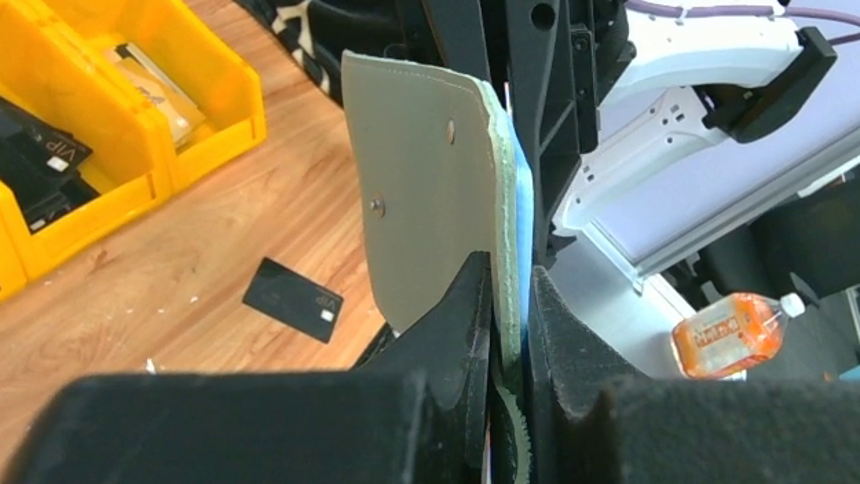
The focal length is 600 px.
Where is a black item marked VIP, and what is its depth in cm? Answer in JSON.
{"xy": [32, 156], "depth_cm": 43.5}
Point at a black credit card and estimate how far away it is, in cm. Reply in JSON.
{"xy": [288, 297], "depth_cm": 53.3}
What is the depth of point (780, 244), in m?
2.636
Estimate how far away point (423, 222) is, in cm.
18.0
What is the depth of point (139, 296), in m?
0.449
